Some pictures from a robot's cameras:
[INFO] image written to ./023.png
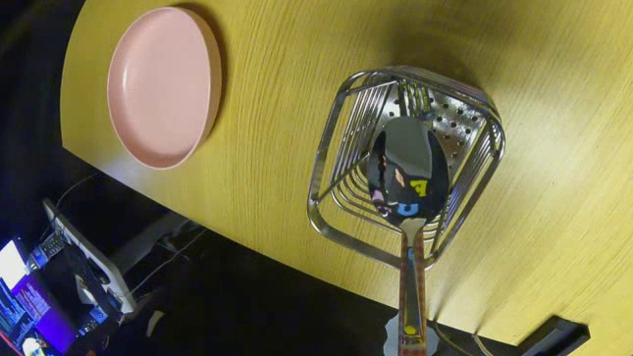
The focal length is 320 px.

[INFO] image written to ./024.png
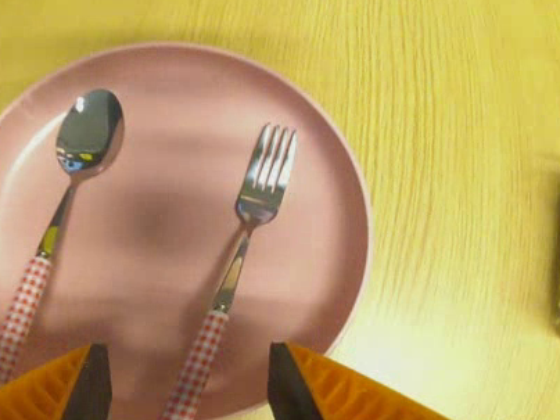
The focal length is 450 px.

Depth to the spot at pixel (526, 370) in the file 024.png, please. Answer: Approx. 0.229 metres.
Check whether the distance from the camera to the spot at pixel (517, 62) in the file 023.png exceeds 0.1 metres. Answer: Yes.
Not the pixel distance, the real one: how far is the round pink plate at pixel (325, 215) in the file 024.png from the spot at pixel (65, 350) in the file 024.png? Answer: Approx. 0.156 metres.
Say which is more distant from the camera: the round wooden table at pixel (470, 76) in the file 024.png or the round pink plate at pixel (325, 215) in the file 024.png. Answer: The round wooden table.
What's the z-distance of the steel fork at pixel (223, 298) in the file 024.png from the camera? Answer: Approx. 0.219 metres.
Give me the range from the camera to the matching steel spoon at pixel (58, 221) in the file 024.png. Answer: Approx. 0.221 metres.
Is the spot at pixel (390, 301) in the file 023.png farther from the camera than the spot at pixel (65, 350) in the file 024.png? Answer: Yes.
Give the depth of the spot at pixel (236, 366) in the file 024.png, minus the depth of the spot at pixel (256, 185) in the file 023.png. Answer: -0.127 metres.
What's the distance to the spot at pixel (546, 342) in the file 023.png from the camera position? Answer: Approx. 0.225 metres.
